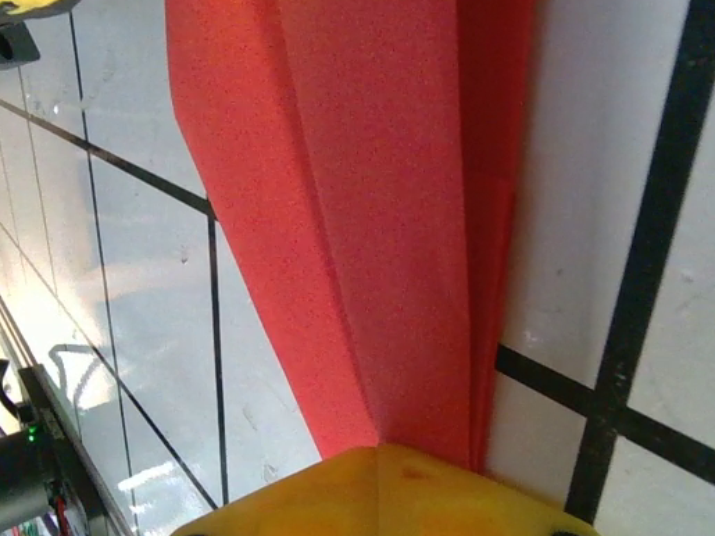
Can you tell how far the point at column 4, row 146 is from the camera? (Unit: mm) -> 340
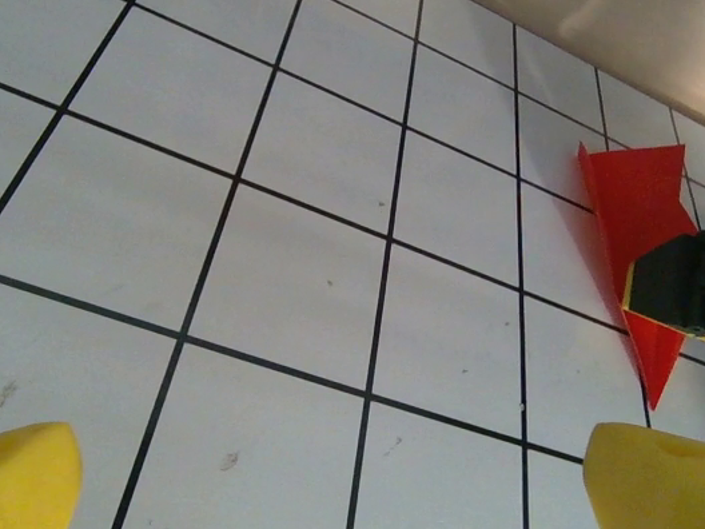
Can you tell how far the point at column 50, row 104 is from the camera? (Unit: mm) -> 270
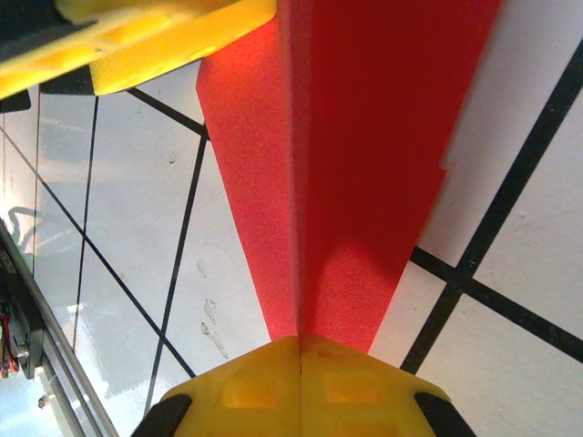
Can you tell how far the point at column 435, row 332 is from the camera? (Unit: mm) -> 84
